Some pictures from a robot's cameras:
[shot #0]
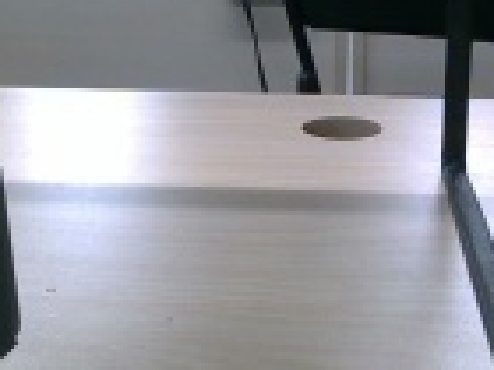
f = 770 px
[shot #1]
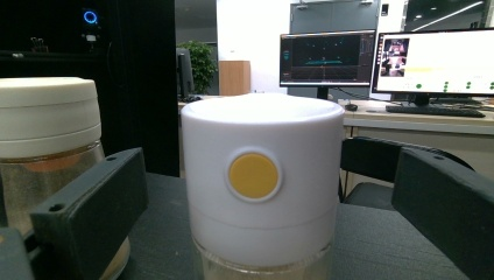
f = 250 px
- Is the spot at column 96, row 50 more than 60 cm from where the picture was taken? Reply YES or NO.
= YES
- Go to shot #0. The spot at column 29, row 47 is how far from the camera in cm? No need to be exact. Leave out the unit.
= 168
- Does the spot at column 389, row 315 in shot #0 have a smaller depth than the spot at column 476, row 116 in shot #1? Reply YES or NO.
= YES
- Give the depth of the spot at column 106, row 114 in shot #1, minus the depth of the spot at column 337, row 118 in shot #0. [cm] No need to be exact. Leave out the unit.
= 92
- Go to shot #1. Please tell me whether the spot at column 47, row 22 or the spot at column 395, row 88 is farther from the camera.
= spot at column 395, row 88
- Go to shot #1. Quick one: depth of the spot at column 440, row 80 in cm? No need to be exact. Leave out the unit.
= 140
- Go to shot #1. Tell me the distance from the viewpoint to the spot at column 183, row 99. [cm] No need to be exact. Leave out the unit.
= 195
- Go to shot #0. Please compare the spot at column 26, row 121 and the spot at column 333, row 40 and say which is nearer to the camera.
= spot at column 26, row 121
